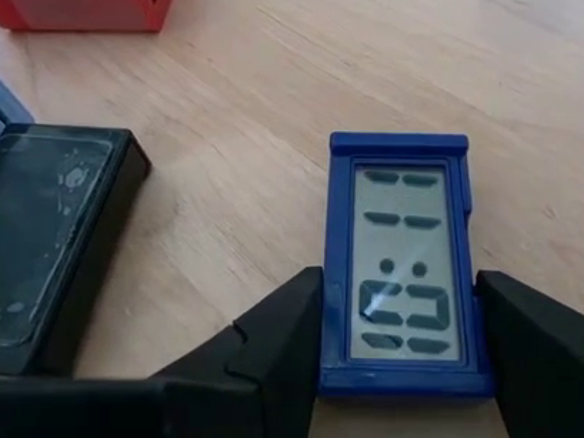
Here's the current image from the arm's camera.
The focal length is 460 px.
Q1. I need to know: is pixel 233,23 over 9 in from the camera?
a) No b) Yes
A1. a

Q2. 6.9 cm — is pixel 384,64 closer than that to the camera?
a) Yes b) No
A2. b

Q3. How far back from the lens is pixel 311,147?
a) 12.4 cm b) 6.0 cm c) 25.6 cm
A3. a

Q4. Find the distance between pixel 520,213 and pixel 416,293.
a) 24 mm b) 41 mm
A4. b

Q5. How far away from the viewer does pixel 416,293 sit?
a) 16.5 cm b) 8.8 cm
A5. b

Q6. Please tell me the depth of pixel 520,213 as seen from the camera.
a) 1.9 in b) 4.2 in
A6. b

